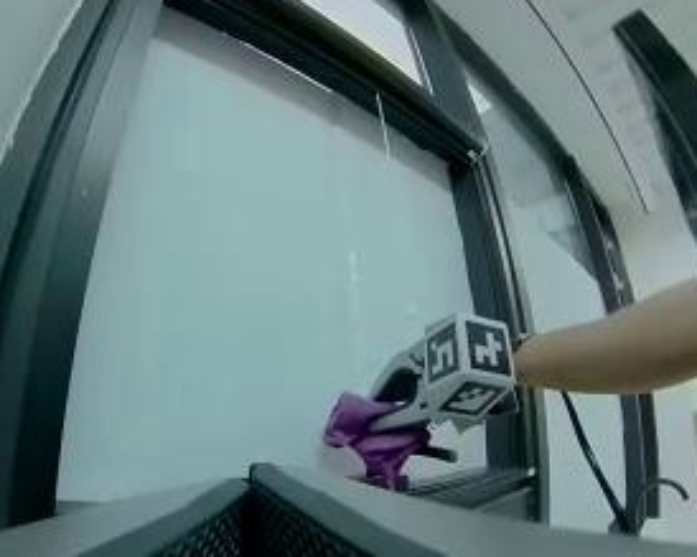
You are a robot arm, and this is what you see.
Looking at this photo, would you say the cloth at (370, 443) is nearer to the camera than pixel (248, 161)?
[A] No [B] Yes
B

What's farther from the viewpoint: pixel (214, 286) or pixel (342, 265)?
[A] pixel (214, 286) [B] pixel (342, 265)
B

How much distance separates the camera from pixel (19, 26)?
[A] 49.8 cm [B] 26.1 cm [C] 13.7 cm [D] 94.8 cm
B

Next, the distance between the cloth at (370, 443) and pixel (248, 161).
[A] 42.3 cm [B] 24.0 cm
A

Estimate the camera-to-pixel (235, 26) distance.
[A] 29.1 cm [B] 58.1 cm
B

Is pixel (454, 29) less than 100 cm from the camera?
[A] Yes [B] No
B

